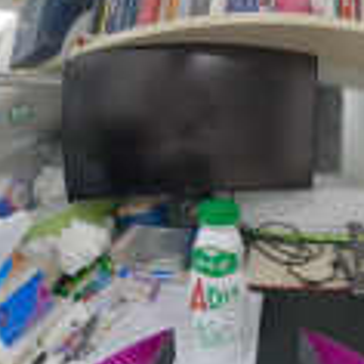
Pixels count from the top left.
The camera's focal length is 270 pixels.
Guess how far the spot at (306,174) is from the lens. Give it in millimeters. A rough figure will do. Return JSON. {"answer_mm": 568}
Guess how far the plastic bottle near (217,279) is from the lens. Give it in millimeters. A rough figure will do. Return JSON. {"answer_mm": 254}
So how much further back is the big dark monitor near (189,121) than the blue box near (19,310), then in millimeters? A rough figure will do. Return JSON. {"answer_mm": 218}
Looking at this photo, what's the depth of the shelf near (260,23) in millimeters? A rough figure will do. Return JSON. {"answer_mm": 375}
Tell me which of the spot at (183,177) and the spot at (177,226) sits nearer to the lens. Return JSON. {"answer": "spot at (183,177)"}
